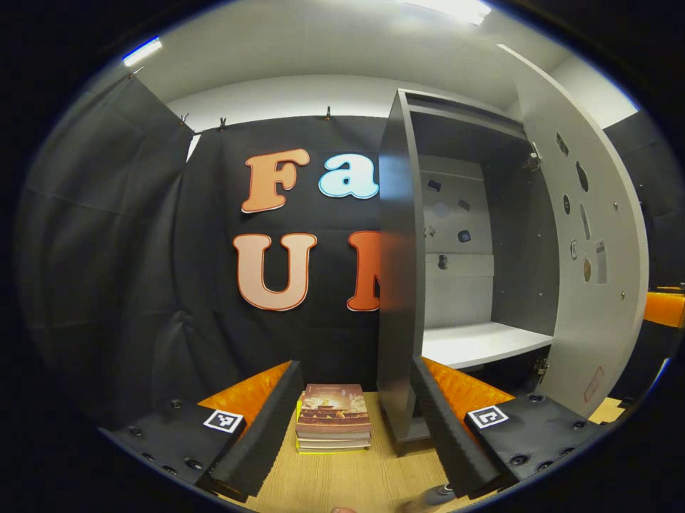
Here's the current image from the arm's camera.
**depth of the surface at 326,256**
75.8 cm.

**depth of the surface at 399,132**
39.1 cm.

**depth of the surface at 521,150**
40.3 cm.

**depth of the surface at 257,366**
71.9 cm.

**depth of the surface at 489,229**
61.5 cm.

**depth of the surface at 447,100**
36.4 cm.

